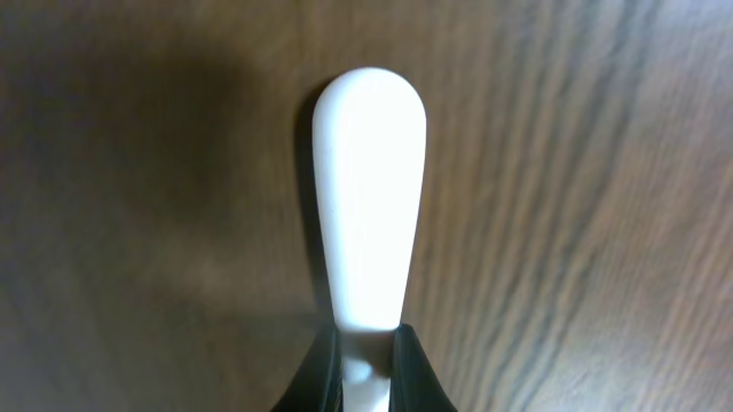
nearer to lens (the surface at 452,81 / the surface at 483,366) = surface at 452,81
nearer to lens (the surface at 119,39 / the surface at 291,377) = surface at 119,39
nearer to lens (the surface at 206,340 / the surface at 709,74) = surface at 709,74
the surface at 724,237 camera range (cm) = 8.2
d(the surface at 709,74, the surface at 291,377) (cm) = 12.1
